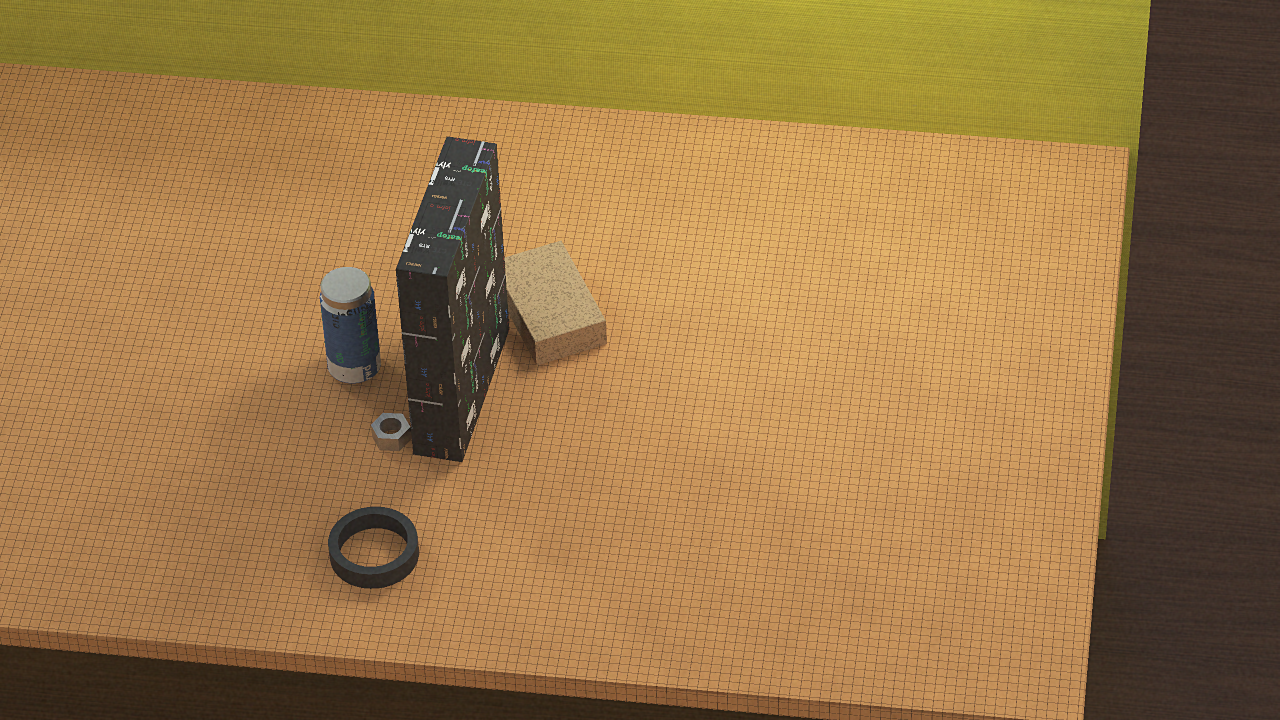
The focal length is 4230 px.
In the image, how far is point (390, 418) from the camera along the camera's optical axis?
472.8 centimetres

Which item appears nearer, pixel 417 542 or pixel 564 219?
pixel 417 542

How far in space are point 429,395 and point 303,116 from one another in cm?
59.6

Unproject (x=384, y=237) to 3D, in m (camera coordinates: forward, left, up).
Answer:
(4.952, 0.299, 0.143)

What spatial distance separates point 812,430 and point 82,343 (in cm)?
84.6

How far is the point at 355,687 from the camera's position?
17.712 feet

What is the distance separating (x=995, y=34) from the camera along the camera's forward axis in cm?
492.4

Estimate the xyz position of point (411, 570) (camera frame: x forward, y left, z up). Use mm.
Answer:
(4596, 248, -229)

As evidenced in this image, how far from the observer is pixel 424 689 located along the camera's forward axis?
17.696 ft

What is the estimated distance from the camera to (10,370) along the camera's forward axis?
4820mm

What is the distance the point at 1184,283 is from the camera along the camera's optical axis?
5.86 metres

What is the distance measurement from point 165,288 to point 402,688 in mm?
745

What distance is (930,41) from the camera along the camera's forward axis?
16.225 ft

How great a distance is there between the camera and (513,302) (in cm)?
482.0

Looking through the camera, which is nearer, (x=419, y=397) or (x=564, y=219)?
(x=419, y=397)

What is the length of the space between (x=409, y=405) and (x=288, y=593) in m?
0.25

